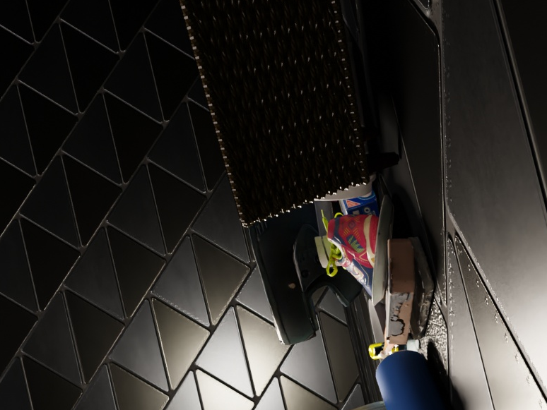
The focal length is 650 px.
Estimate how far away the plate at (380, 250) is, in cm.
90.6
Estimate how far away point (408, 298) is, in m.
0.836
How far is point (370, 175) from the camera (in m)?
0.912
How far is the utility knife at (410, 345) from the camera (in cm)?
108.3
